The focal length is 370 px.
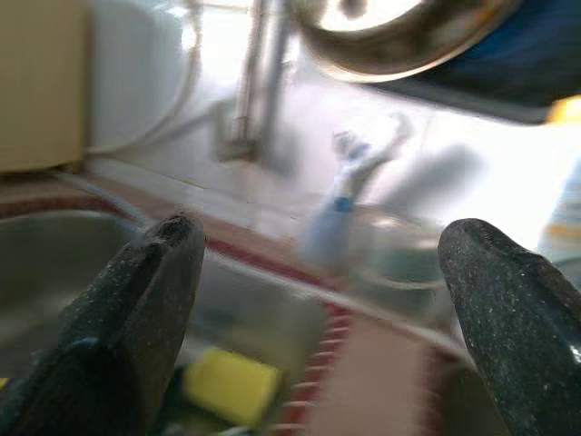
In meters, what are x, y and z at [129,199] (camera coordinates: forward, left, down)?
(0.522, 0.229, -0.021)

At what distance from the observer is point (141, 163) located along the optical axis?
55.6 centimetres

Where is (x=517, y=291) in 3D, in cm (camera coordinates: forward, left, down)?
(7.0, -4.4, 1.5)

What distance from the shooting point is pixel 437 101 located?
380mm

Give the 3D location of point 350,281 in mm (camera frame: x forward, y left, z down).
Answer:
(352, -58, 64)

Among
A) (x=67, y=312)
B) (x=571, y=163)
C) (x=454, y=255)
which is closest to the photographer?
(x=67, y=312)

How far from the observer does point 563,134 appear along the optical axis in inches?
11.13

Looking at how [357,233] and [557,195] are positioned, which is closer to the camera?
[557,195]

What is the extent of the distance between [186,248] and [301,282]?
0.312 metres

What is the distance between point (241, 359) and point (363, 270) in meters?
0.193

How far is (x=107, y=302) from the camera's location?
60mm

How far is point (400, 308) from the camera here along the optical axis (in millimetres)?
328

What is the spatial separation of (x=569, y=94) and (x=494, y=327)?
1.070 ft

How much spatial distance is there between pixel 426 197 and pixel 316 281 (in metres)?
0.154

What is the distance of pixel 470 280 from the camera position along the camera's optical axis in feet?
0.281

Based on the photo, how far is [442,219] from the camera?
40.7cm

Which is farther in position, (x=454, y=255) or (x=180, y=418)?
(x=180, y=418)

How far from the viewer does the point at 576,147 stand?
26.9cm

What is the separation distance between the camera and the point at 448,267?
9.8cm

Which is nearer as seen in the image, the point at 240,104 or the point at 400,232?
the point at 400,232

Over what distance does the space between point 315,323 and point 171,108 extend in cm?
35.5

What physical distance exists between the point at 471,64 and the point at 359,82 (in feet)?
0.368

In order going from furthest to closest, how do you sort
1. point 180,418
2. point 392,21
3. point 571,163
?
point 180,418
point 392,21
point 571,163
